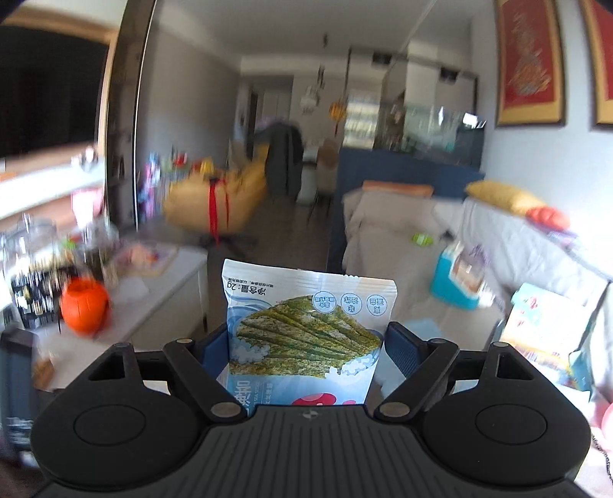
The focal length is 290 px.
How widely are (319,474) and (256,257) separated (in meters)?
2.193

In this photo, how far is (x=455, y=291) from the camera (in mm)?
808

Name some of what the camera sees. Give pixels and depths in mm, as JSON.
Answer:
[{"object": "orange pumpkin pot", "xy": [84, 302], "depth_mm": 535}, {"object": "white side table", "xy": [153, 295], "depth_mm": 817}, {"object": "light blue seaweed snack bag", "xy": [302, 326], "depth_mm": 121}]

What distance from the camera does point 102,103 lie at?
1676mm

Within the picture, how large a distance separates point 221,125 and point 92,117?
2.945m

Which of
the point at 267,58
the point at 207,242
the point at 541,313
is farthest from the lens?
the point at 267,58

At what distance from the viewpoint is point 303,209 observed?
362.0 centimetres

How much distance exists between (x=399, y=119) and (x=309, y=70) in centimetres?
371.4

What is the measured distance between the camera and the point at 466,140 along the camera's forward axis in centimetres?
162.3

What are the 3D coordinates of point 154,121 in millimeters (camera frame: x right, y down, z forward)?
(-1801, -1586, 2655)

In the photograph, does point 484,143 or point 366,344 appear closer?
point 366,344

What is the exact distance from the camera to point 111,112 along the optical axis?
1.862m

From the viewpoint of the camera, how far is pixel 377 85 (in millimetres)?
4270

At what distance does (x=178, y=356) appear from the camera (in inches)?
3.07

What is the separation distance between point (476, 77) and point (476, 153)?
660 mm

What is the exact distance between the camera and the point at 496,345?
0.080 metres

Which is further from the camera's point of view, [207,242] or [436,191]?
[207,242]

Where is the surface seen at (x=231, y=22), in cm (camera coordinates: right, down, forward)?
(-110.2, -326.7, 282.4)
